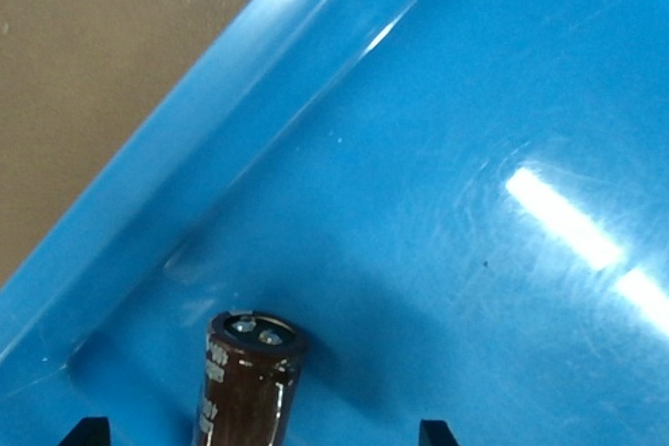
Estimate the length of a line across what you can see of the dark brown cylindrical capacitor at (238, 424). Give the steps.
True size: about 2.6 cm
Edges: (195, 416), (284, 433)
Apparent size = sqrt((284 - 195)^2 + (433 - 416)^2) = 91 px
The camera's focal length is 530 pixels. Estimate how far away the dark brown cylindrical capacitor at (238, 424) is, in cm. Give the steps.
Distance from the camera = focal length * true size / apparent size = 530 * 2.6 / 91 = 15.1 cm
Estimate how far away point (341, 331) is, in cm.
16.4
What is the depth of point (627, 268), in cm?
14.9
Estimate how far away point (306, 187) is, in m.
0.155
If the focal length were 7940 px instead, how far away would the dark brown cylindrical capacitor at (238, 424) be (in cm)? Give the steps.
Distance from the camera = focal length * true size / apparent size = 7940 * 2.6 / 91 = 226.9 cm
